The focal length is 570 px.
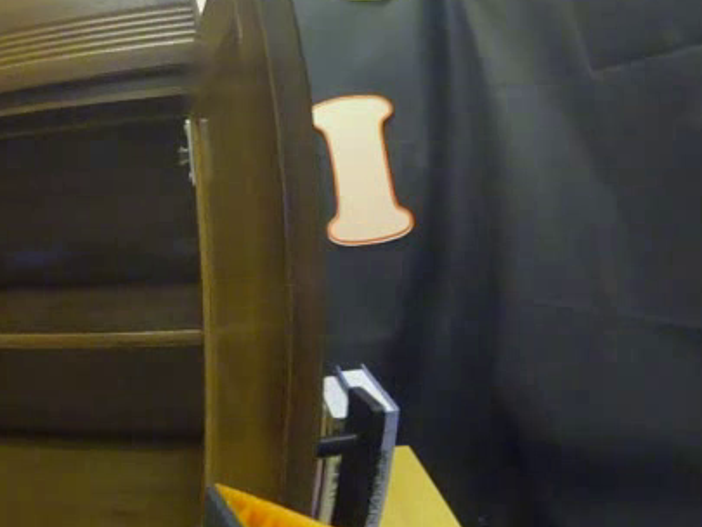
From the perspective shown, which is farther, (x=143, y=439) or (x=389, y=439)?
(x=143, y=439)

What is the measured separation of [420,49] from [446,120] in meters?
0.166

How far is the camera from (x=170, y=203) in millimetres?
729

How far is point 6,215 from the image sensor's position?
0.656 metres

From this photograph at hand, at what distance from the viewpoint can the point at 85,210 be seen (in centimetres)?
69.3

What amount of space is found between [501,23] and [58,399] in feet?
3.571

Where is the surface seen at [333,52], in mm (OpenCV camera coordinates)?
(-1, -448, 1019)

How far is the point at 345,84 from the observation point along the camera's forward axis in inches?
40.29

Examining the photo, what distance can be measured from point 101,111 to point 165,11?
4.48 inches

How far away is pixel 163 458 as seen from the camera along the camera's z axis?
2.302ft

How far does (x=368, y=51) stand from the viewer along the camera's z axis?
1037 millimetres

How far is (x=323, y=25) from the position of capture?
3.331 ft

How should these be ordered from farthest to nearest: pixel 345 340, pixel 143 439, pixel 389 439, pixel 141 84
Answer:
pixel 345 340 → pixel 143 439 → pixel 389 439 → pixel 141 84

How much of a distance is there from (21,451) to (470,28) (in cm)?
116.3

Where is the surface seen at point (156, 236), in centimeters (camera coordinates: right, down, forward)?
(-26.6, -4.2, 72.7)

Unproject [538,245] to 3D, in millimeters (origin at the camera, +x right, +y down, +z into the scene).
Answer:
(352, -32, 976)

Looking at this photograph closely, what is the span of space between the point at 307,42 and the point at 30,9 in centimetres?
74.1

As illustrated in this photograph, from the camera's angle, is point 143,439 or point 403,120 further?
point 403,120

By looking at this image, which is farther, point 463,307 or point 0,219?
point 463,307

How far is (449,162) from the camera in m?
1.067

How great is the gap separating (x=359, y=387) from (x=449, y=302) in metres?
0.515

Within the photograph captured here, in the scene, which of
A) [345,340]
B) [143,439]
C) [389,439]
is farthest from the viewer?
[345,340]

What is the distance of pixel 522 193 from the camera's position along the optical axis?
3.232 ft
